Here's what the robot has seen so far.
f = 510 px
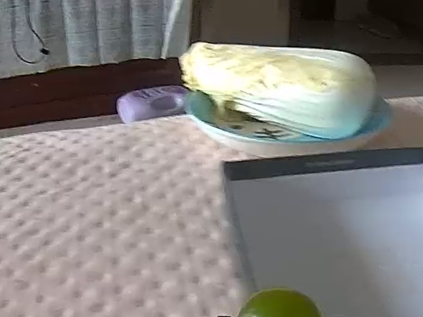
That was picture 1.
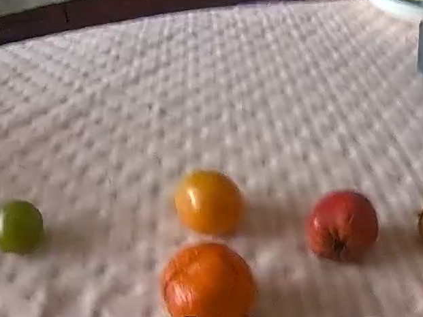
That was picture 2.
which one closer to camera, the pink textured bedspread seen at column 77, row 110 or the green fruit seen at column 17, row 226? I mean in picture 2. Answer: the green fruit
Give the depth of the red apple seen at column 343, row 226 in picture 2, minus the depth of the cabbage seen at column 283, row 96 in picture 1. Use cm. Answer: -24.1 centimetres
